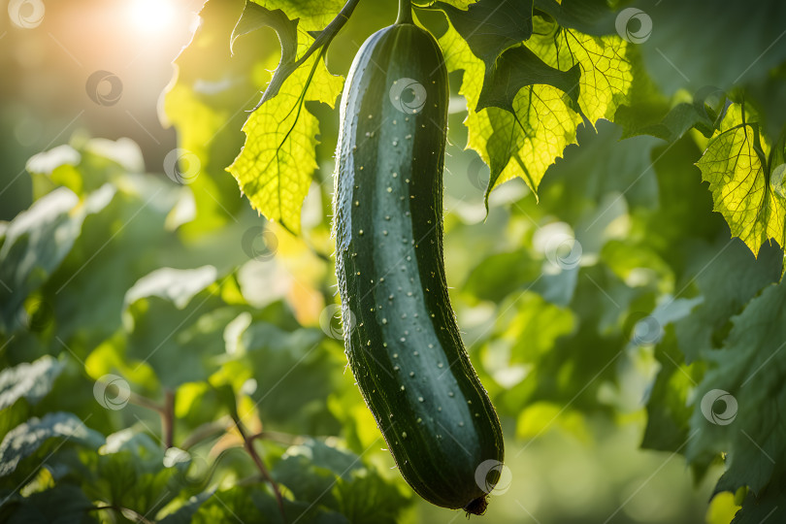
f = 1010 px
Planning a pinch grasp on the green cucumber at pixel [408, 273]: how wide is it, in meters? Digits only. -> 0.043
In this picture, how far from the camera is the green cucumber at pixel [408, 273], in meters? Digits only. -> 0.412
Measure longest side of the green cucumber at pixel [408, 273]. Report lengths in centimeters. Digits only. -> 19.6
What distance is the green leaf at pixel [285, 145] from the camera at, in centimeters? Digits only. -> 48.3
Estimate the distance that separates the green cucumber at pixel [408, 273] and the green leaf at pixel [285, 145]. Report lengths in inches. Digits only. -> 4.3
